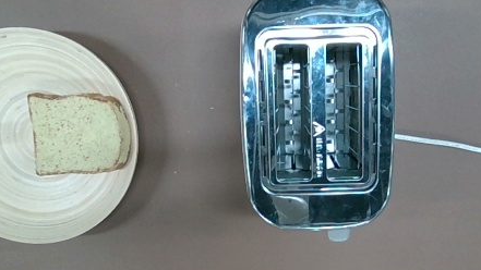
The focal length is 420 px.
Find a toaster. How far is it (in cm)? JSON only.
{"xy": [316, 41], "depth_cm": 41.4}
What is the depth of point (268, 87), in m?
0.422
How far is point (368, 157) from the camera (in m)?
0.438
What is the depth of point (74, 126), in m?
0.583
